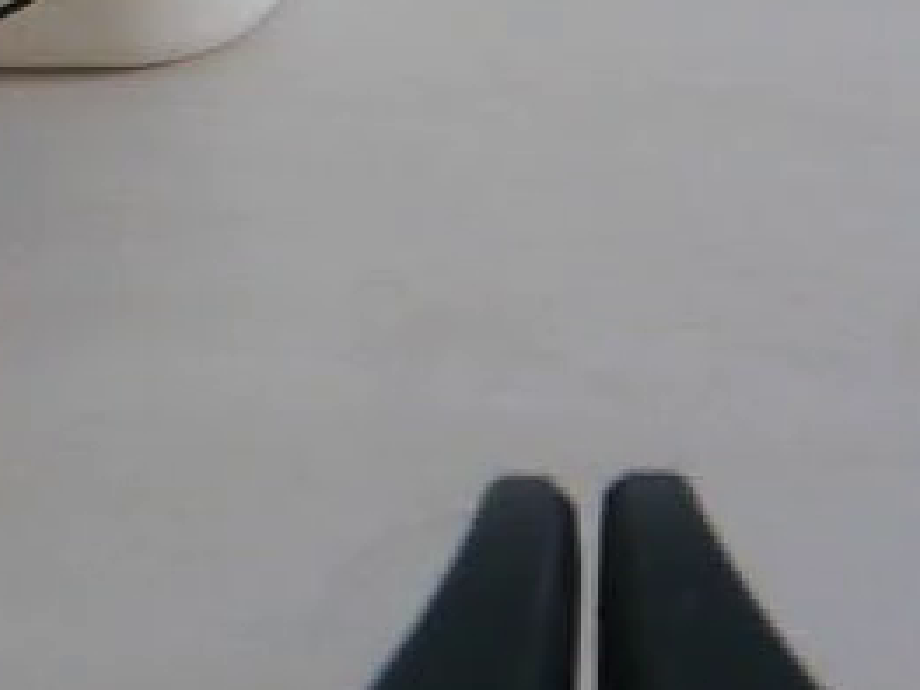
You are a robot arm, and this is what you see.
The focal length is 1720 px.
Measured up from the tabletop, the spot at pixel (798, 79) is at 0.000 m.
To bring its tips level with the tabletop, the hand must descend 0.173 m.
